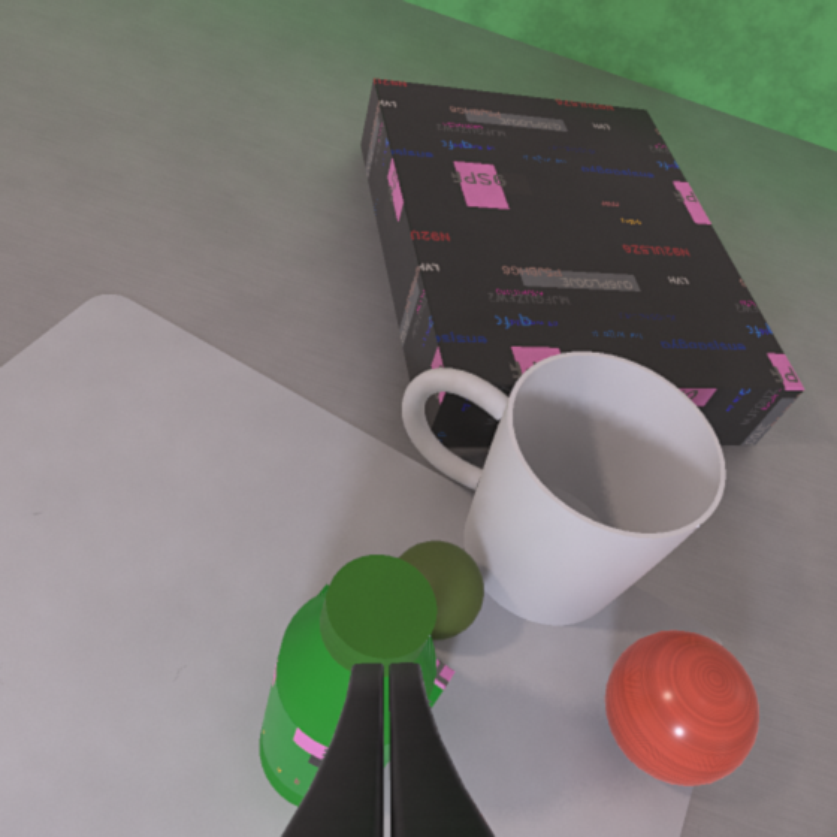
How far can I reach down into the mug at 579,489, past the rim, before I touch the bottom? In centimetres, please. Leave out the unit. 9
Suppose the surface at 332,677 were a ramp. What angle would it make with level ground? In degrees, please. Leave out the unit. 66
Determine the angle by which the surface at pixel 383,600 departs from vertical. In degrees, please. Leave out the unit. 90
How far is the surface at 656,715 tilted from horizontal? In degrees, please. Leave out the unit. 53
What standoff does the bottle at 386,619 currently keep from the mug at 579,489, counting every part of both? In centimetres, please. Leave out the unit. 7
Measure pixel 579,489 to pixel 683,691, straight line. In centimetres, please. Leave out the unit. 12
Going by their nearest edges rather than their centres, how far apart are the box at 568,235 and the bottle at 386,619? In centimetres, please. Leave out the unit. 13
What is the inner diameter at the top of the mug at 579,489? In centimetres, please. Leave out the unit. 8
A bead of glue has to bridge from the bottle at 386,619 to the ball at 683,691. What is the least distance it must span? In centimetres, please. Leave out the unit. 8
